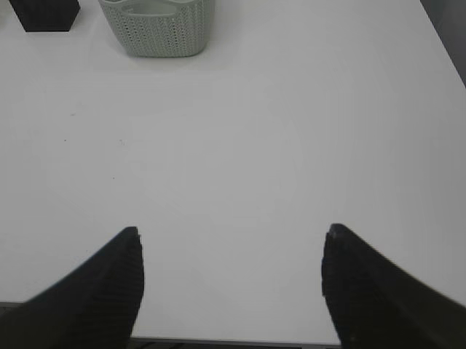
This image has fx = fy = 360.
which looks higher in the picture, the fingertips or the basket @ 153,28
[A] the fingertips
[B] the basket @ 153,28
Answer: B
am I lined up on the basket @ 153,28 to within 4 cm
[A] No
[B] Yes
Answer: A
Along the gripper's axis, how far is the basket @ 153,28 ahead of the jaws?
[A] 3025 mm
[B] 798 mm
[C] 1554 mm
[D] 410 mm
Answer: D
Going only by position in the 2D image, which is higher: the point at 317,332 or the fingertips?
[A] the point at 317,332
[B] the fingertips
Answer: B
